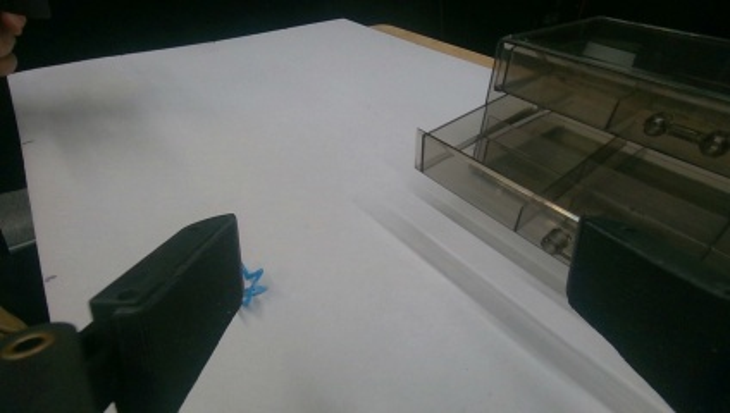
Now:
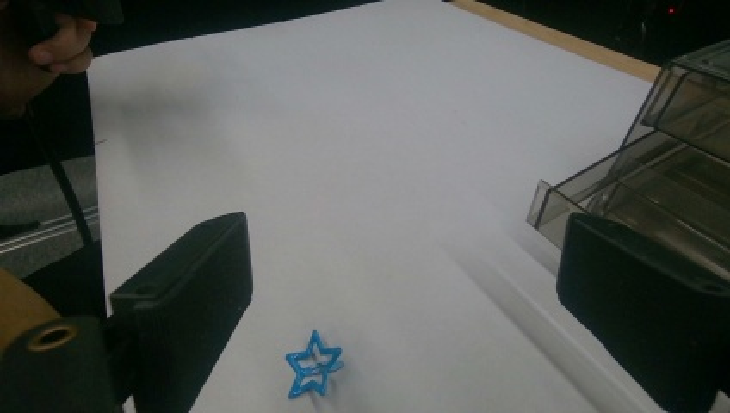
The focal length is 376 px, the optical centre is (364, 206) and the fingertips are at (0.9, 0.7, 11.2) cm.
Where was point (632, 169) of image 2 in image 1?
[499, 128]
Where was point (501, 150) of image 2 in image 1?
[407, 132]
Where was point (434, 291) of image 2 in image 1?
[346, 232]
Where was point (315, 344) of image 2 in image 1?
[242, 276]
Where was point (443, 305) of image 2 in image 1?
[353, 241]
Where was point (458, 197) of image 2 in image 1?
[368, 166]
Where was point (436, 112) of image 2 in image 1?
[353, 107]
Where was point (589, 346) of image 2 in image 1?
[468, 258]
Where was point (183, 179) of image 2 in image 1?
[117, 169]
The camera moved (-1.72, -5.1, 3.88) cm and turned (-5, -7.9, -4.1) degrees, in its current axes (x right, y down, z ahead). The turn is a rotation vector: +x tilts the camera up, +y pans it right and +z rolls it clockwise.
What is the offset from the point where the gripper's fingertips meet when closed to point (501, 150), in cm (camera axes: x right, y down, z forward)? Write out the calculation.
Match in image 1: (407, 132)
Lens distortion: small
Corrected for the turn = (407, 132) rotated by (5, 7.9, 4.1) degrees = (469, 100)
Parallax in y = 100 - 150 = -50 px
Pixels from centre = 100 - 206 = -106 px
Depth = (focal length * move down - pixels from centre * move ahead) / parallax = (376 * (-5.1) - (-106) * 3.88) / (-50) = (-1917.6 - (-411.28)) / (-50) = -1506.32 / (-50) = 30.1 cm
Right of the camera = (x - centre x) * depth / focal length = (501 - 364) * 30.1 / 376 = 11.0 cm
Down from the camera = (y - centre y) * depth / focal length = (150 - 206) * 30.1 / 376 = -4.5 cm
Offset = (right, down, depth) - fingertips = (11.0, -4.5, 30.1) - (0.9, 0.7, 11.2) = (10.1, -5.2, 18.9) cm
Between the fingers? no
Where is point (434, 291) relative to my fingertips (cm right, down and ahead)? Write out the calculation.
Match in image 1: (346, 232)
Lens distortion: small
Corrected for the turn = (346, 232) rotated by (5, 7.9, 4.1) degrees = (397, 200)
Parallax in y = 200 - 291 = -91 px
Pixels from centre = 200 - 206 = -6 px
Depth = (focal length * move down - pixels from centre * move ahead) / parallax = (376 * (-5.1) - (-6) * 3.88) / (-91) = (-1917.6 - (-23.28)) / (-91) = -1894.32 / (-91) = 20.8 cm
Right of the camera = (x - centre x) * depth / focal length = (434 - 364) * 20.8 / 376 = 3.9 cm
Down from the camera = (y - centre y) * depth / focal length = (291 - 206) * 20.8 / 376 = 4.7 cm
Offset = (right, down, depth) - fingertips = (3.9, 4.7, 20.8) - (0.9, 0.7, 11.2) = (3.0, 4.0, 9.6) cm
Between the fingers? no
